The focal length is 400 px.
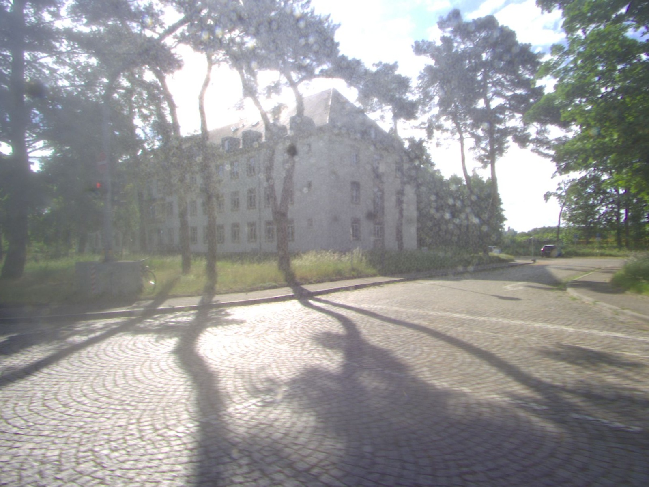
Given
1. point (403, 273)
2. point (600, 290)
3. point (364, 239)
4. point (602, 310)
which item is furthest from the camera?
point (364, 239)

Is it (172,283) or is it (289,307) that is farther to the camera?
(172,283)

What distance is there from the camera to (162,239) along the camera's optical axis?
58.6 metres

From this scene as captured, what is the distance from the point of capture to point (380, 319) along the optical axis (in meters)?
8.22

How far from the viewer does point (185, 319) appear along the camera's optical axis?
8.70 m

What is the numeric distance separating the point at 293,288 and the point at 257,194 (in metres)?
30.7

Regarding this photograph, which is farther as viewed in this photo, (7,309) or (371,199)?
(371,199)

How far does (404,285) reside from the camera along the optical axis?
15.5 meters

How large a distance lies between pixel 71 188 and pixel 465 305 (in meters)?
16.2

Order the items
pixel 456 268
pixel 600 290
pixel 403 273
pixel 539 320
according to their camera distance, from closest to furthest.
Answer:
pixel 539 320
pixel 600 290
pixel 403 273
pixel 456 268

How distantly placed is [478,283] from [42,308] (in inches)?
584

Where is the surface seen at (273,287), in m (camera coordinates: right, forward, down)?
(-1.83, 14.25, 1.51)

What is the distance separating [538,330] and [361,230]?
3355cm

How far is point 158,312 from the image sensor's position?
33.9ft

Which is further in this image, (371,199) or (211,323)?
(371,199)

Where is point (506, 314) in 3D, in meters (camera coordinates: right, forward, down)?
(4.06, 8.72, 1.52)

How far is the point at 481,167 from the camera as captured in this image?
3884 cm

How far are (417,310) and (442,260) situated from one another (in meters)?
17.9

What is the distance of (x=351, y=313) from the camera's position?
8978mm

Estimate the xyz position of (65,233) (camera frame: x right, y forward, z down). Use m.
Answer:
(-29.11, 45.84, -1.06)

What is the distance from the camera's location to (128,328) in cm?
763

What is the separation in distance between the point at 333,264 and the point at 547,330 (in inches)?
465

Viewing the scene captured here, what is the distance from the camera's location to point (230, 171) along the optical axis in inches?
1848
